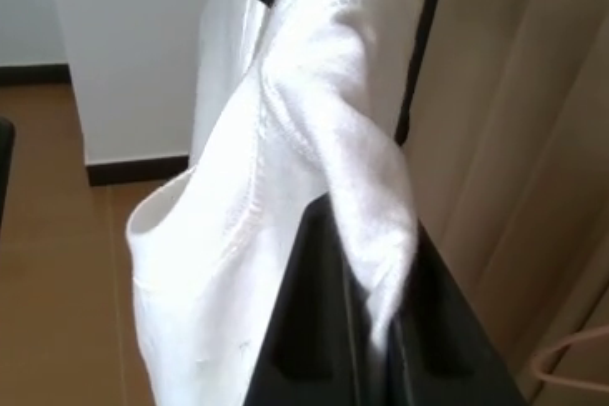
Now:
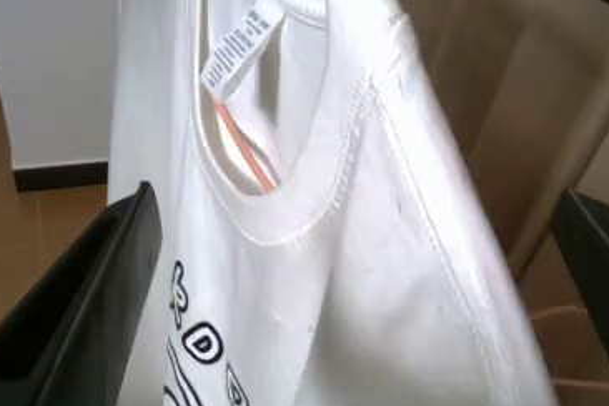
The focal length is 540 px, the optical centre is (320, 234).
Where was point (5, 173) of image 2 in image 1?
[79, 168]
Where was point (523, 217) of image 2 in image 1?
[606, 217]
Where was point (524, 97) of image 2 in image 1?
out of view
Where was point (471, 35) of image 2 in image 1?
[552, 24]
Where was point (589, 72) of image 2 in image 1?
out of view
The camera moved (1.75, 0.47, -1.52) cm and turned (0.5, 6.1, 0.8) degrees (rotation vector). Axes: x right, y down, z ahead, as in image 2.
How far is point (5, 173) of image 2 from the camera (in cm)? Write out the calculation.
Same point in image 1: (79, 168)
Lens distortion: small
Corrected for the turn = (79, 168) rotated by (-0.5, -6.1, -0.8) degrees = (6, 173)
Shift in x = 6 - 5 = 1 px, too small to triangulate
Depth by eye ~ 191.0 cm
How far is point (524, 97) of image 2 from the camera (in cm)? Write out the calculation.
Same point in image 1: out of view, so can't triangulate
Depth by eye ~ 83.4 cm
